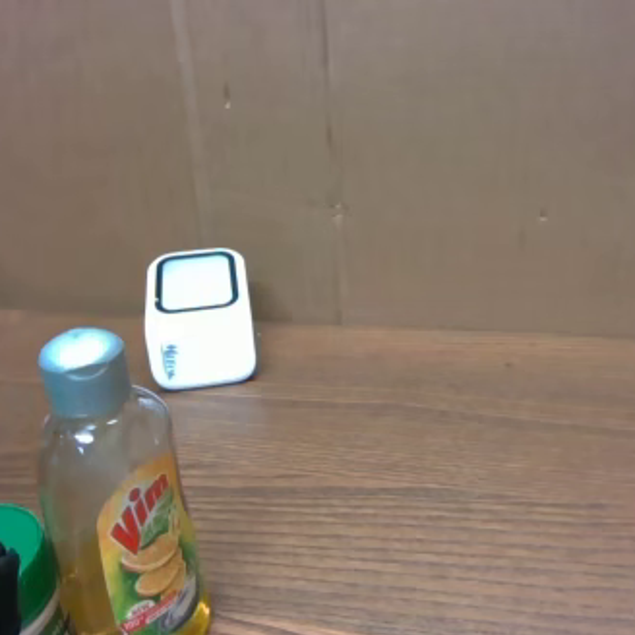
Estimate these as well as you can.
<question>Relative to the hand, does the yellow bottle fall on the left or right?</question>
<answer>left</answer>
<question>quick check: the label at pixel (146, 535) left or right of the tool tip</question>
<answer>left</answer>
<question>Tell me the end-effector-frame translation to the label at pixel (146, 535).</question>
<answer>left 0.085 m, down 0.108 m, forward 0.131 m</answer>
